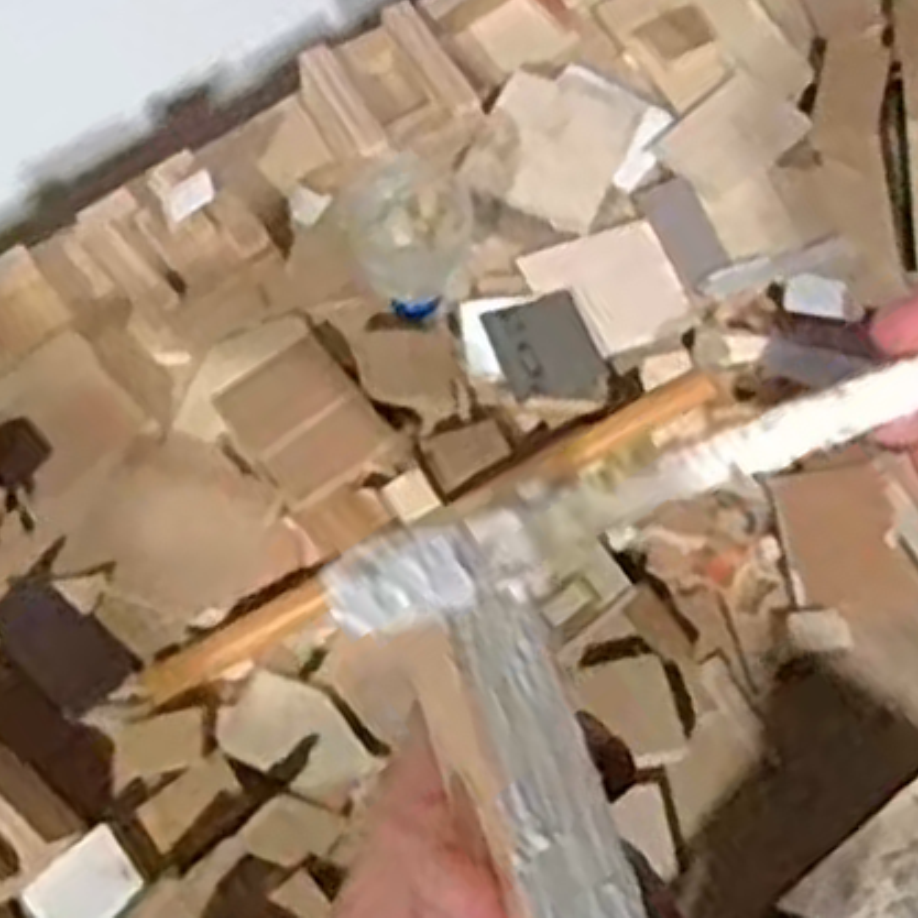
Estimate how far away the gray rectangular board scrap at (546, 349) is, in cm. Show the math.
Endpoints: (549, 293), (592, 409)
Physical size ≈ 6.8 cm
Apparent size = √((592 - 549)² + (409 - 293)²) = 124 px
Focal length ≈ 1550 px
Depth = focal length × physical size / apparent size = 1550 × 6.8 / 124 = 85.0 cm
